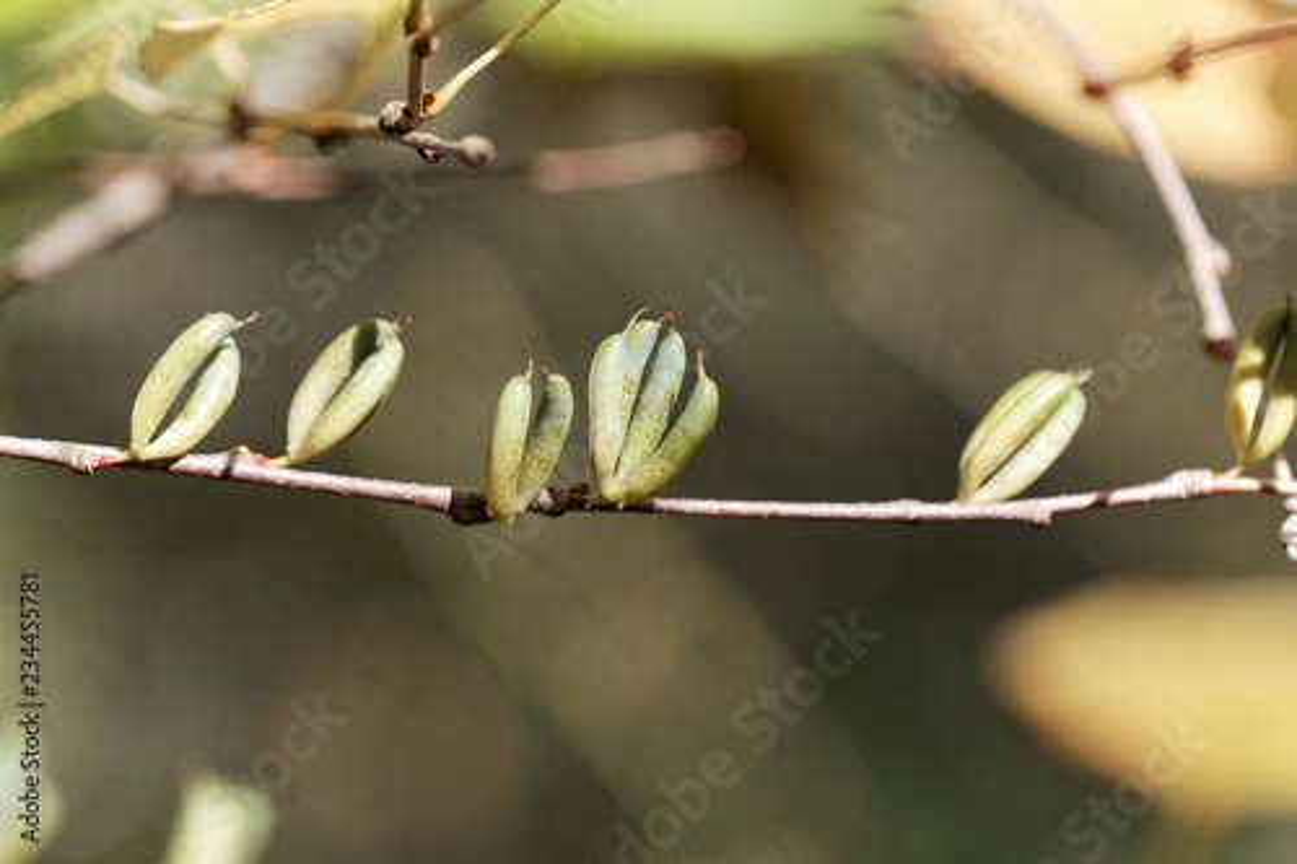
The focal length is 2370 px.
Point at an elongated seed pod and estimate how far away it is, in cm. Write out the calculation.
Location: (616, 390)
Opposite edges: (595, 481), (636, 312)
Size in pixels = sqrt((636 - 595)^2 + (481 - 312)^2) = 174 px
Actual size: about 1.5 cm
Depth = focal length * actual size / size in pixels = 2370 * 1.5 / 174 = 20.4 cm
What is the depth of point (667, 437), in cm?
20.3
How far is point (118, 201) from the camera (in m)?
0.273
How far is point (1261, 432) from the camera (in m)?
0.213
